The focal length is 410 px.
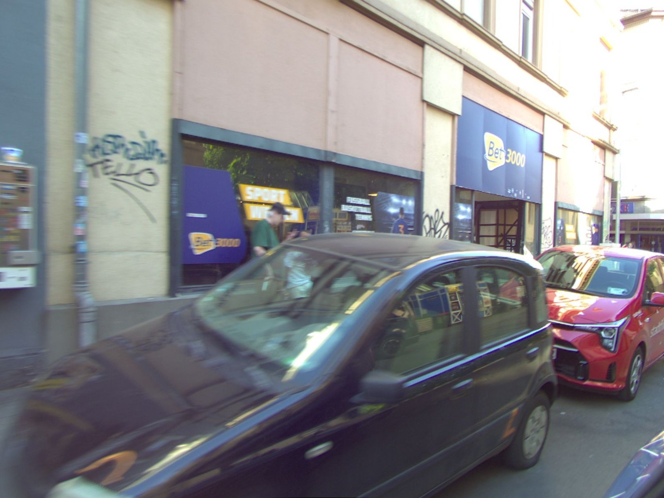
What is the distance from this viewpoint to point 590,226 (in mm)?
14680

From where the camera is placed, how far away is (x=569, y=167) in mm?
12845

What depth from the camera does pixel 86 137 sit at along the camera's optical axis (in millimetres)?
3993

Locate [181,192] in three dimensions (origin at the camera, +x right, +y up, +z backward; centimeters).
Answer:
(-173, 63, -469)

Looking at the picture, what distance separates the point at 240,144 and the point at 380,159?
2.59 metres

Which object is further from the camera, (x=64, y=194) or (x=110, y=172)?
(x=110, y=172)

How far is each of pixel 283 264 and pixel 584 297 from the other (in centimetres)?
361

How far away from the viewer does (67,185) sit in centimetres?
396

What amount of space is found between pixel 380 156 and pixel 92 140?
4305mm

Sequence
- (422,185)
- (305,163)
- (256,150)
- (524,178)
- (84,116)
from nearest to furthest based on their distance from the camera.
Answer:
(84,116) → (256,150) → (305,163) → (422,185) → (524,178)

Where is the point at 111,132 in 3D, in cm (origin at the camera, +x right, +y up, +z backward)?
(-226, 115, -418)

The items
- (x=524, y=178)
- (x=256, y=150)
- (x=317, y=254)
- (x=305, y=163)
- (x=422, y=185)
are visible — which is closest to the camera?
(x=317, y=254)

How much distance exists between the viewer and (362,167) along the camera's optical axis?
21.8ft

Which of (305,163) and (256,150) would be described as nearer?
(256,150)

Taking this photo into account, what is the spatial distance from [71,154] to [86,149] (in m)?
0.14

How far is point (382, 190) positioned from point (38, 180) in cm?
603

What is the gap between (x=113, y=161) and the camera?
422cm

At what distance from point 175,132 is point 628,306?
509 centimetres

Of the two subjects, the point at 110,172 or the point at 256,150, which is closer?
the point at 110,172

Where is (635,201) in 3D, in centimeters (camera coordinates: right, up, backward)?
(1771, 265, -2442)

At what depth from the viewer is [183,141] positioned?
15.6 ft

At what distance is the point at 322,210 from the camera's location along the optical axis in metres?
6.14

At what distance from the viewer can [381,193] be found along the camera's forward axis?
278 inches
